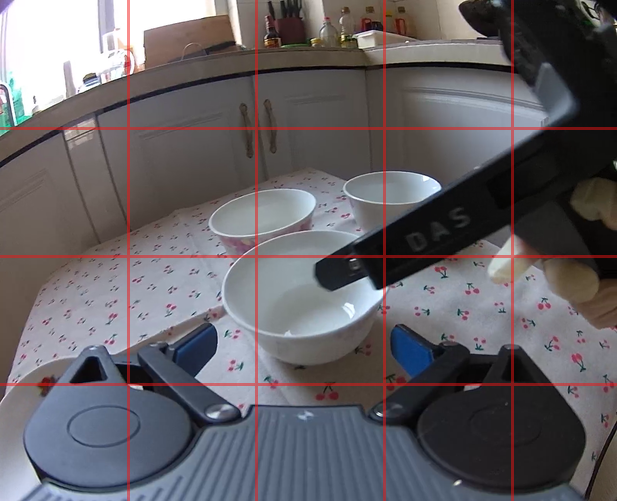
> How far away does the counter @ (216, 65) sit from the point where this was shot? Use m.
0.509
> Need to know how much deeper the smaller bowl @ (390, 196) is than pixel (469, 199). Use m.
0.276
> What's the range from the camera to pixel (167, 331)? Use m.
0.224
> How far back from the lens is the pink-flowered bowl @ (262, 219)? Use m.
0.336
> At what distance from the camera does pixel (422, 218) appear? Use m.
0.085
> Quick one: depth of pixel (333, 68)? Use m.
0.694
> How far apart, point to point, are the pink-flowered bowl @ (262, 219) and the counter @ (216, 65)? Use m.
0.444
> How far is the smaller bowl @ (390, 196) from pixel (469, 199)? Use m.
0.289
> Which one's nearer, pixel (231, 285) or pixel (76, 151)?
pixel (231, 285)
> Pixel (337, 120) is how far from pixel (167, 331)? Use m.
0.767
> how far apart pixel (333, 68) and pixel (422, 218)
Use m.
0.811
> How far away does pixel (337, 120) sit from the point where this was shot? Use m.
0.785
